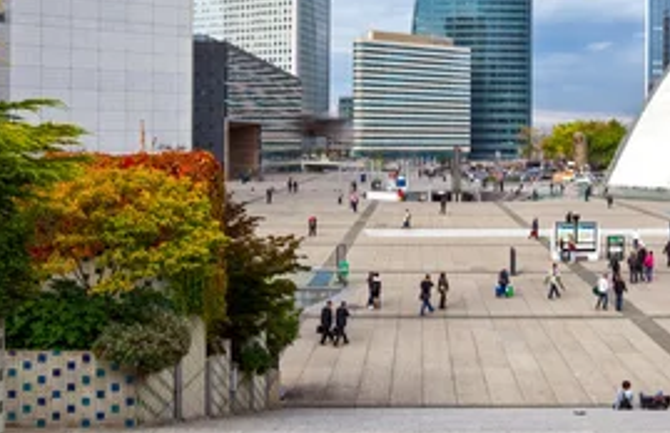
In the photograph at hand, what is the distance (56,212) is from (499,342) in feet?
39.9

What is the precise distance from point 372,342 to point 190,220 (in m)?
10.2

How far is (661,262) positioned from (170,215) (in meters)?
28.4

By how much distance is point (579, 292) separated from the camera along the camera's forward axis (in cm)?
3090

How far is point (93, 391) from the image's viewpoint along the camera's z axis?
14.0 metres

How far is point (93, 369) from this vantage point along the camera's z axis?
14.0m

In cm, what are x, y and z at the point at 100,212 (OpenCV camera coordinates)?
(-315, -8, 1439)

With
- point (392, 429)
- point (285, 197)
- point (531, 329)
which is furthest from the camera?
point (285, 197)

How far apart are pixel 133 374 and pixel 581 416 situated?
20.9 feet

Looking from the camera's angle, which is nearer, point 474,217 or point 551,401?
point 551,401

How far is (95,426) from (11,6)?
51.5m

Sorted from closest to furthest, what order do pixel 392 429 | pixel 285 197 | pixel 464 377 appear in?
pixel 392 429 < pixel 464 377 < pixel 285 197

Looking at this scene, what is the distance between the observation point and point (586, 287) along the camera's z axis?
3191 cm

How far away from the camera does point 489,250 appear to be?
4235 cm

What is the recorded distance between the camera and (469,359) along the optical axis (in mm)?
21578

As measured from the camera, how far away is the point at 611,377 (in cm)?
1965

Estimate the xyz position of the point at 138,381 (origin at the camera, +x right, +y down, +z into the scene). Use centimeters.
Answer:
(-256, 218, 1407)

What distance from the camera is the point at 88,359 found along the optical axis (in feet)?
45.8

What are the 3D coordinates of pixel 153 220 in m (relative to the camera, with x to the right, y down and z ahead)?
(-2.44, 0.03, 14.27)

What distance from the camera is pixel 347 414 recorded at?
15996mm

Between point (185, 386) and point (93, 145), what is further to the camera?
point (93, 145)

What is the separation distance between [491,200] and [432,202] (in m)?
5.57

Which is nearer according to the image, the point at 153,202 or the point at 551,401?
the point at 153,202
